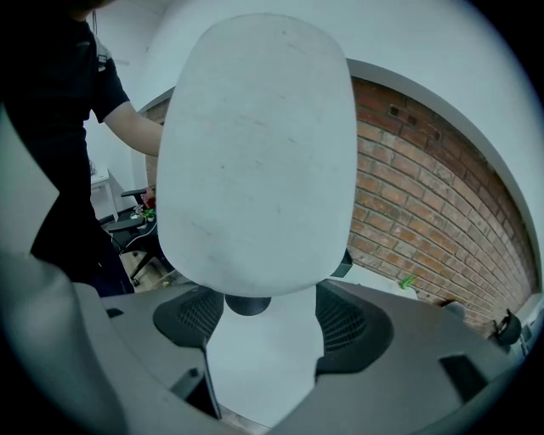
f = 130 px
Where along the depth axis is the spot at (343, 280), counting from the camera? Roughly 41.3 centimeters from the viewpoint.
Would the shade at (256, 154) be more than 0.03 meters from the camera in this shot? yes
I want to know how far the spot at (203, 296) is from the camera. 6.2 centimeters from the camera.
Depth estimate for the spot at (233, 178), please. About 4.8 centimeters.
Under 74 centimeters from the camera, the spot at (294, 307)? yes
